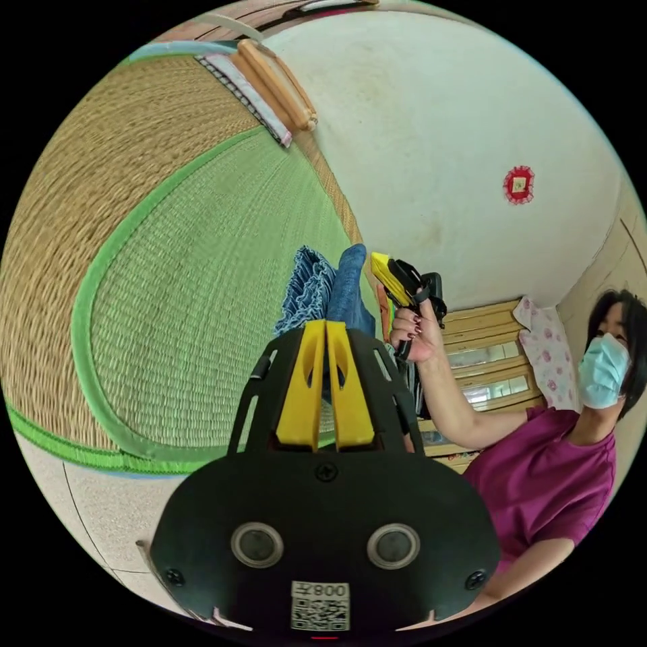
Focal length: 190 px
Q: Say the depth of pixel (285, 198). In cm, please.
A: Roughly 57.2cm.
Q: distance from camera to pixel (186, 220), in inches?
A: The camera is 9.6in from pixel (186, 220).
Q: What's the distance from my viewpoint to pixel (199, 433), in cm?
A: Pixel (199, 433) sits about 21.9cm away.
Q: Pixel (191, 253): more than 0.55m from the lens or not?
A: no
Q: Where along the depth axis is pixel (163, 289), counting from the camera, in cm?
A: 21.0cm, roughly.
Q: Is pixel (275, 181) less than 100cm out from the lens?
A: yes
